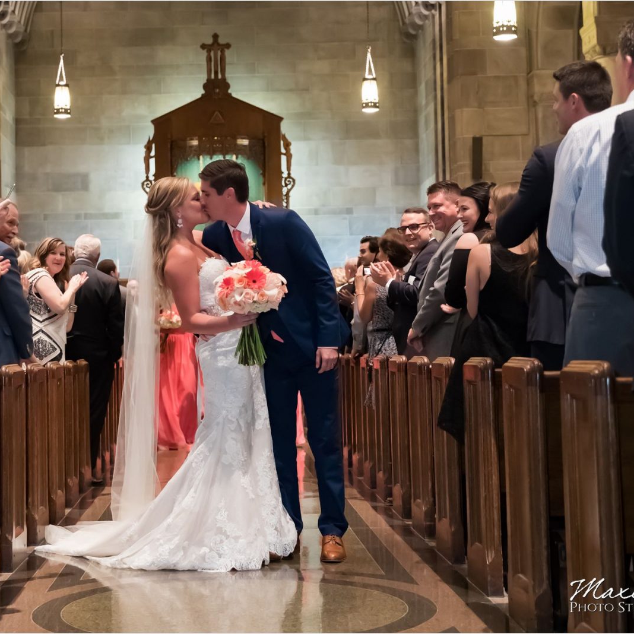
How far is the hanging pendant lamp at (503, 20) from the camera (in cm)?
910.2
